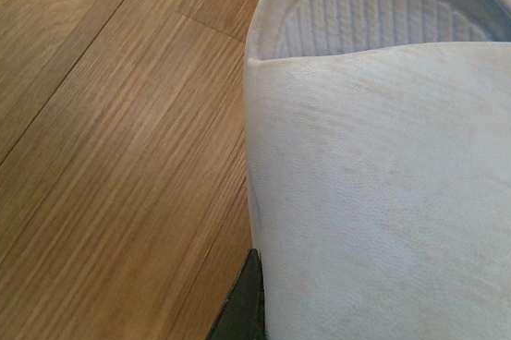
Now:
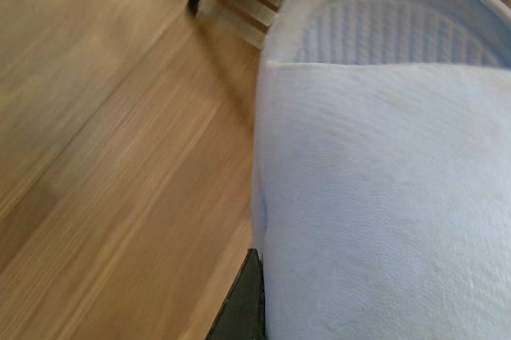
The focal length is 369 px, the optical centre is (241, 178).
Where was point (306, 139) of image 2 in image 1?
moved
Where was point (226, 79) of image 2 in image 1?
hidden
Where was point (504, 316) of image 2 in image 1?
moved
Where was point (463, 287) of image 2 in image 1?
moved
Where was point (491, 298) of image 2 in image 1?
moved
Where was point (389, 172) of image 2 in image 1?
moved
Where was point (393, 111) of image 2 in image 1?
moved
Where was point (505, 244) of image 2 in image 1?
moved
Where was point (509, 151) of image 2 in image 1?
moved
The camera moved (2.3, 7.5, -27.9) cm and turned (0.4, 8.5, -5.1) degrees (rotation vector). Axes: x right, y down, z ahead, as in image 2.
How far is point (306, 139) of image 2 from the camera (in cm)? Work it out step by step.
Match in image 1: it moved, so can't triangulate
Depth: about 7.8 cm
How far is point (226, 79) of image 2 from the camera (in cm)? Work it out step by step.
Match in image 1: hidden, so can't triangulate
Depth: about 55.5 cm
